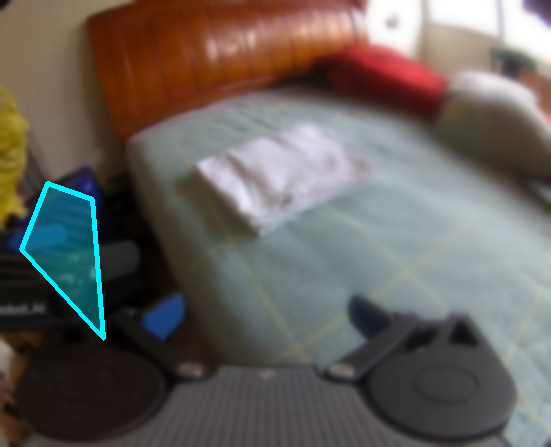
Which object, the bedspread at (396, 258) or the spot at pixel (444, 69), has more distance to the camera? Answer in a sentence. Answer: Of the bedspread at (396, 258) and the spot at pixel (444, 69), the one farther from the camera is the spot at pixel (444, 69).
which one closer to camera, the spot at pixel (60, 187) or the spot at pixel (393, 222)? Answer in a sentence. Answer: Between the spot at pixel (60, 187) and the spot at pixel (393, 222), the lens is nearest to the spot at pixel (393, 222).
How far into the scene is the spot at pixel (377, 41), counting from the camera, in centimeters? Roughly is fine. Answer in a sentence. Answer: Looking through the camera, the spot at pixel (377, 41) is about 139 centimeters away.
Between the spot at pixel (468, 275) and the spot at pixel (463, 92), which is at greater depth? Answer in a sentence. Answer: Checking the spot at pixel (468, 275) against the spot at pixel (463, 92), the farther from the camera turns out to be the spot at pixel (463, 92).
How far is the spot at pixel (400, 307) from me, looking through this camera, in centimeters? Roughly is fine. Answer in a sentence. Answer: As far as I can tell, the spot at pixel (400, 307) is 22 centimeters from the camera.
